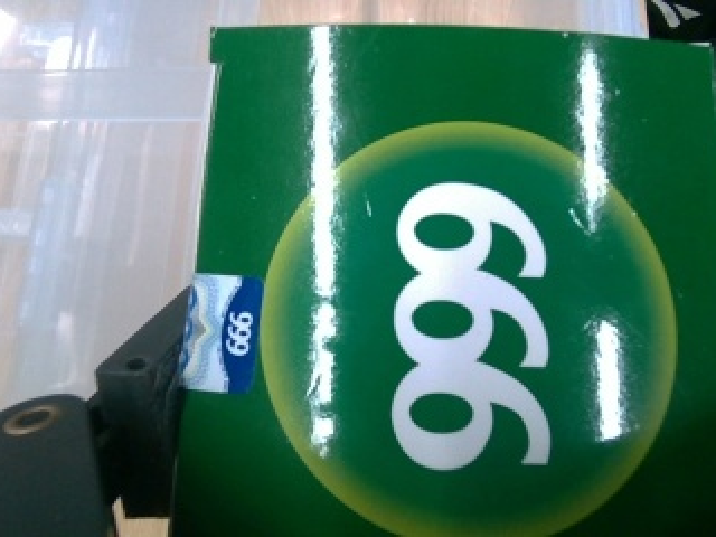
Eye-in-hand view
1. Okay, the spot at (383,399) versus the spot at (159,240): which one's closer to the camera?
The spot at (383,399).
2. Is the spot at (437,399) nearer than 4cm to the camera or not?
No.
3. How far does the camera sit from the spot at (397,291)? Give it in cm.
7.0cm.
